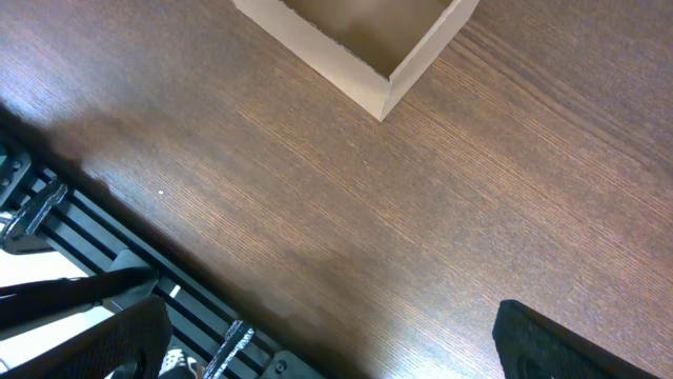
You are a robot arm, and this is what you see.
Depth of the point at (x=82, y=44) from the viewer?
about 365 millimeters
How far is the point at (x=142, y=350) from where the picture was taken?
about 82 millimeters
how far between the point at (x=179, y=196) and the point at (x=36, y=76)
about 212 millimeters
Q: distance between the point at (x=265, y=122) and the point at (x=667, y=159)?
about 376 millimeters
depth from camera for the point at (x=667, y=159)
about 308 millimeters
